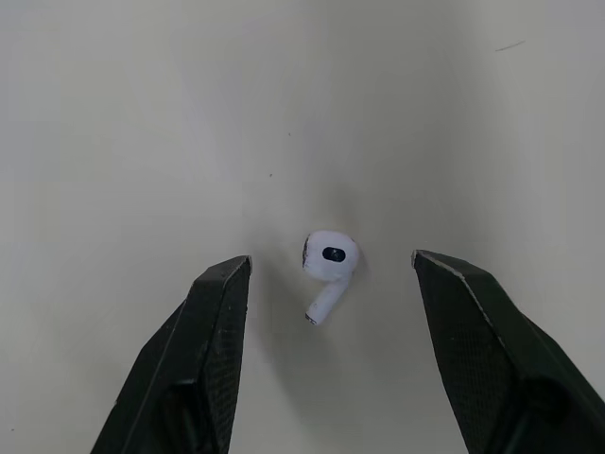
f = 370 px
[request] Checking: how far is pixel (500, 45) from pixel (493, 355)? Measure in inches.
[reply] 3.4 inches.
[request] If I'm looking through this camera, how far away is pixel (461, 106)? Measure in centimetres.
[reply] 10.3 centimetres.
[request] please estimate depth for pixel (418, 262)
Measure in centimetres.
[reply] 9.6 centimetres.
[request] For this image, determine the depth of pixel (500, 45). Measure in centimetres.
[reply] 10.2 centimetres.
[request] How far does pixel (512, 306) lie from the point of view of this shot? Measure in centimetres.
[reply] 6.7 centimetres.
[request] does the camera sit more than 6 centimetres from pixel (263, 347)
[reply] Yes.
